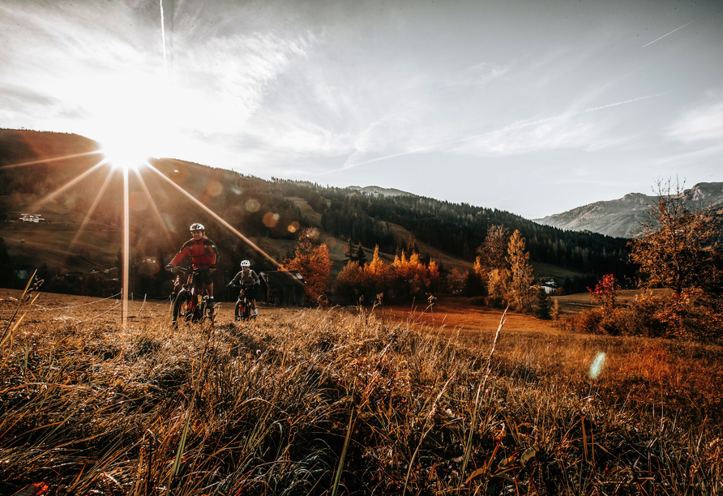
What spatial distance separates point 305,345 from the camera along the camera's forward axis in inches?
179

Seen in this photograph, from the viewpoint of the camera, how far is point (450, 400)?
2.84m

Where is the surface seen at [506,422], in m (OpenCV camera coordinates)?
(1.12, 1.35, 2.22)

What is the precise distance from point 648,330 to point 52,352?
105 ft

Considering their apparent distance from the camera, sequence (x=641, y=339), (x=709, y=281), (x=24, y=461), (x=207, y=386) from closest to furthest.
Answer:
(x=24, y=461) → (x=207, y=386) → (x=641, y=339) → (x=709, y=281)

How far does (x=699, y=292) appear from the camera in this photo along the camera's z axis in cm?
2072

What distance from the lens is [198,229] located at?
8906mm

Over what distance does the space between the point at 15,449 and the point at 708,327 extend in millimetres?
29998

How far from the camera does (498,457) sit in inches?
85.7

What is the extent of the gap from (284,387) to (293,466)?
2.86 ft

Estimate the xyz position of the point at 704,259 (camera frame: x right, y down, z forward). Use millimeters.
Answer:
(26483, 907, 22250)

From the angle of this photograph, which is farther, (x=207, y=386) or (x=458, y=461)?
(x=207, y=386)

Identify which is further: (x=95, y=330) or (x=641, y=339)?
(x=641, y=339)

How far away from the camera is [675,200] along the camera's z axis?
23.6m

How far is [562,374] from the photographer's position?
7602 mm

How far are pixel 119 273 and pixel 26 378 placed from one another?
6159cm

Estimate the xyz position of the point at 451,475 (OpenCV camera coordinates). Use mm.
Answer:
(607, 1527, 1938)

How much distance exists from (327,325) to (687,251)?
31.1 metres

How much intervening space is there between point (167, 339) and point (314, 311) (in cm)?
400

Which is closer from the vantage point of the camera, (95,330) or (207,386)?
(207,386)

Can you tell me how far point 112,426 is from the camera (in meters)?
1.93

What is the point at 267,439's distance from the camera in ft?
7.04

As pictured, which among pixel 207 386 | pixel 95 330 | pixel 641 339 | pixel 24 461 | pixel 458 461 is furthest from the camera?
pixel 641 339
